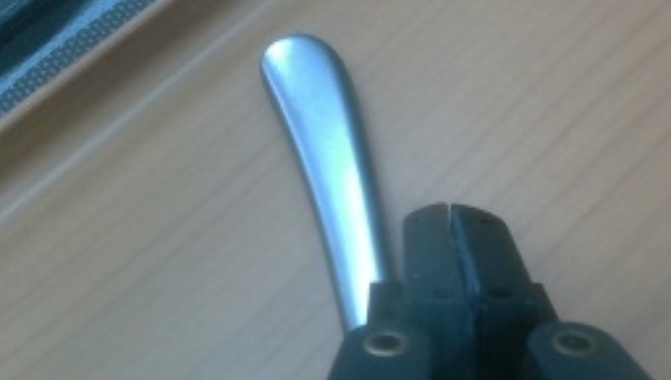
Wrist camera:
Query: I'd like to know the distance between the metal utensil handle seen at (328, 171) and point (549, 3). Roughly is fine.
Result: Estimated: 7 centimetres.
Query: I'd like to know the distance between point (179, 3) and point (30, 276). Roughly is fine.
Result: Estimated: 7 centimetres.
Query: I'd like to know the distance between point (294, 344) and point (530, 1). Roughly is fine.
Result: Estimated: 10 centimetres.
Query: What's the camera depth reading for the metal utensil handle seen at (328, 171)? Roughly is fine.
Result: That's 12 centimetres.
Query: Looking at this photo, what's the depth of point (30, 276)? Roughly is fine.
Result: Close to 12 centimetres.
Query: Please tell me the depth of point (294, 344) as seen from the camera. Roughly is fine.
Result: Somewhere near 11 centimetres.
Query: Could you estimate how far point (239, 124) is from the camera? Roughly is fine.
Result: It's about 13 centimetres away.
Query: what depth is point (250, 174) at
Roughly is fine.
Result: It's about 13 centimetres away.
